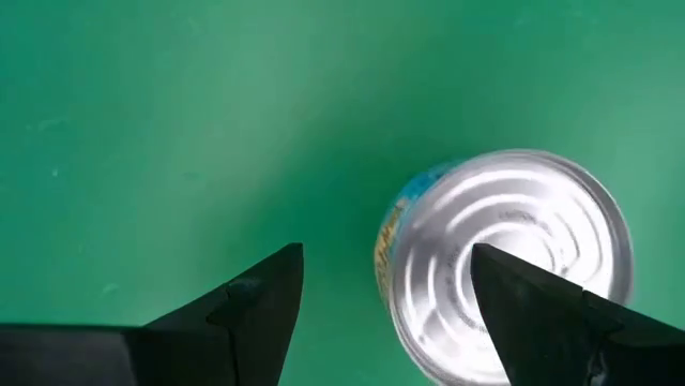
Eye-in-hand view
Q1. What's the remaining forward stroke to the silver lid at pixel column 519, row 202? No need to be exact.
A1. About 0.01 metres.

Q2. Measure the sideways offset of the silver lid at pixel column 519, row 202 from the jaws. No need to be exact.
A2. Right by 0.05 metres.

